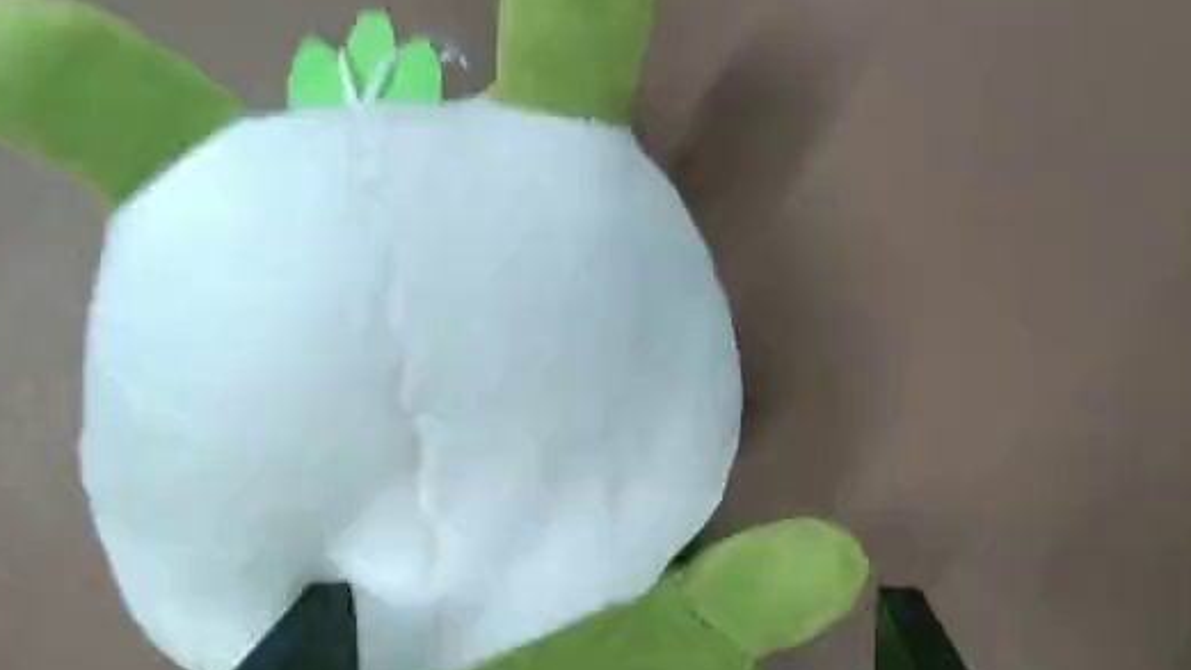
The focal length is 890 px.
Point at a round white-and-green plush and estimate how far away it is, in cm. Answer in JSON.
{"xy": [417, 360], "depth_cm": 14.9}
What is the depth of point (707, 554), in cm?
18.7
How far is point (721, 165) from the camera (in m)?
0.247
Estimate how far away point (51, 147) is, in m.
0.155
